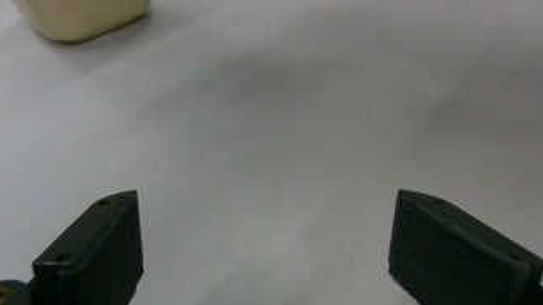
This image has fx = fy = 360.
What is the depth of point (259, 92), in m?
0.212
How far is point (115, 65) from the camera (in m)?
0.233
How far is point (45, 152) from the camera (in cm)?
18.6
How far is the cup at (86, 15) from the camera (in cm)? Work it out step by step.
Actual size ≈ 7.9 cm
Endpoints: (22, 15), (144, 15)
Size in the image = 144 - 22 = 122 px
Depth = focal length × actual size / size in the image = 360 × 7.9 / 122 = 23.3 cm
